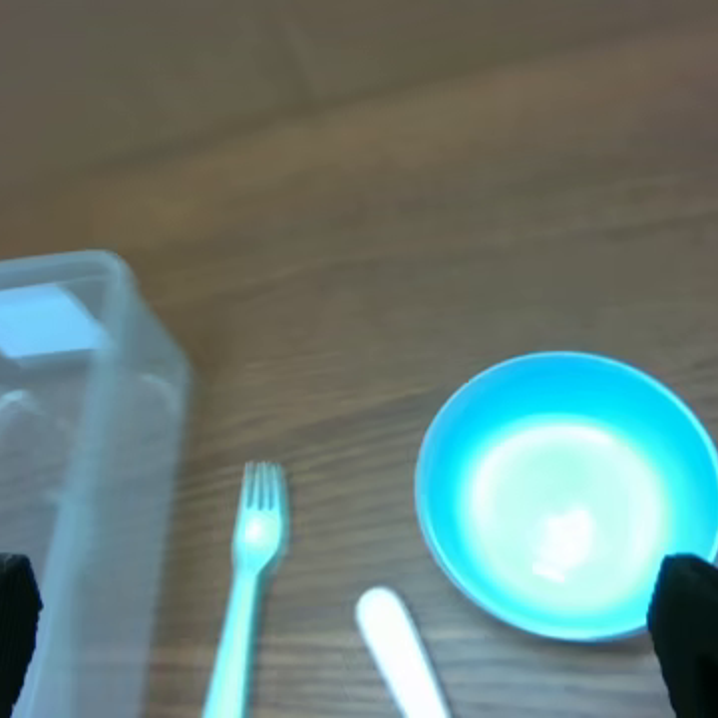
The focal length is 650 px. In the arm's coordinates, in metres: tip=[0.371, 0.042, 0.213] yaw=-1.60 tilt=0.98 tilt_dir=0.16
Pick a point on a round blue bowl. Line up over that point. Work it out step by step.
Round blue bowl: at (575, 491)
Going straight down, the gripper lands at: (474, 687)
Offset right in the image ≈ 0.055 m
Offset up in the image ≈ 0.082 m
Image right, in the arm's axes = (cos(yaw), sin(yaw)) = (cos(-1.60), sin(-1.60)) = (-0.029, -1.000)
Image up, in the arm's axes = (-sin(yaw), cos(yaw)) = (1.000, -0.029)
Move = offset right · image right + offset up · image up = 0.055 · (-0.029, -1.000) + 0.082 · (1.000, -0.029) = (0.080, -0.057) m
Goal = tip + move = (0.371, 0.042) + (0.080, -0.057) = (0.451, -0.015) m
Length of the move = √(0.080² + (-0.057)²) = 0.098 m
Lined up already (within 0.02 m)? 0.098 ≥ 0.02, so no
